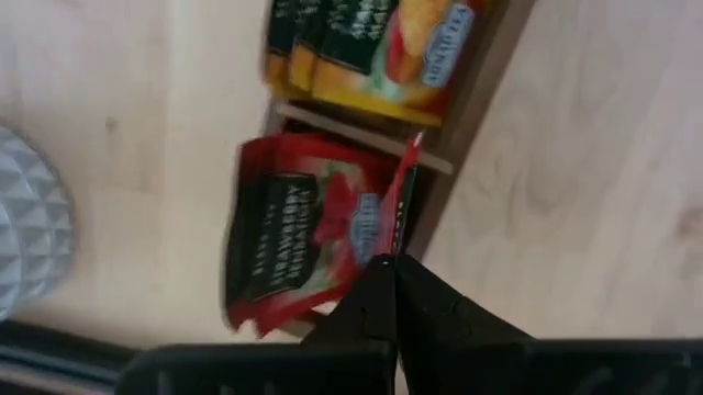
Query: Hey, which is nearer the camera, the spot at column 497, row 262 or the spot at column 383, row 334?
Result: spot at column 383, row 334
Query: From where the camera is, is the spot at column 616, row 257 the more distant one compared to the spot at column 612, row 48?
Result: Yes.
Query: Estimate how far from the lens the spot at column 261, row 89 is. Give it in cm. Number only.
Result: 18.0
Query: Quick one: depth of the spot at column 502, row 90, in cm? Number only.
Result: 16.9
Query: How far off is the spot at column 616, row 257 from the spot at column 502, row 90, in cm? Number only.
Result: 10.8
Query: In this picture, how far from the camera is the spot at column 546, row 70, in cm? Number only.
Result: 16.4
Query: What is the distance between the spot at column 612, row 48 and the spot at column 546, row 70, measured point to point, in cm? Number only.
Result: 2.9
